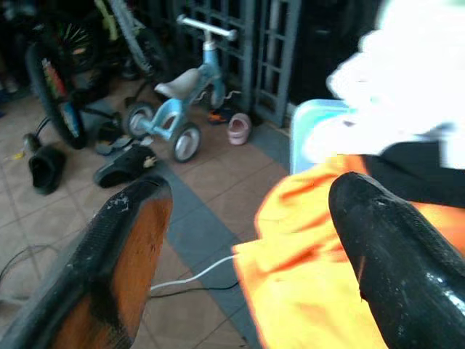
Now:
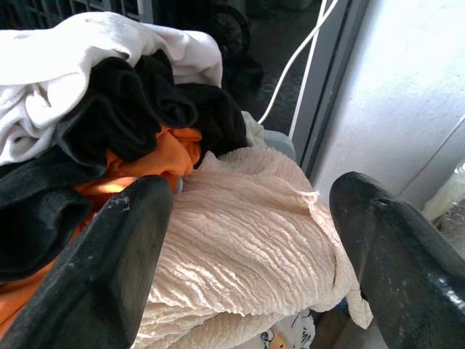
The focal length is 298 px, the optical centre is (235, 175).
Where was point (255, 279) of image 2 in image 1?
out of view
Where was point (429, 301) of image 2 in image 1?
on the gripper
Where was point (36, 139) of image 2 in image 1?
out of view
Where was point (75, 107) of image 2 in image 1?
out of view
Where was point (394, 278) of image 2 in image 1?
on the gripper
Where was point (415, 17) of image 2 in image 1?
out of view
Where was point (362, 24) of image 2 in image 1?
out of view
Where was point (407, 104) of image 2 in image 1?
out of view
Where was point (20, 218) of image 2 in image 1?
out of view
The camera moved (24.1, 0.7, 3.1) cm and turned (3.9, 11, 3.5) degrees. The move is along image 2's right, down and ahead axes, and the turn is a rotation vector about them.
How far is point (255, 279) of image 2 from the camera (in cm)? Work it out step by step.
Same point in image 1: out of view, so can't triangulate
Depth by eye ≈ 14.2 cm
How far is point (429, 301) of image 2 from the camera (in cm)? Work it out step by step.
Same point in image 1: it moves with the camera, so can't triangulate
Depth by eye ≈ 5.7 cm
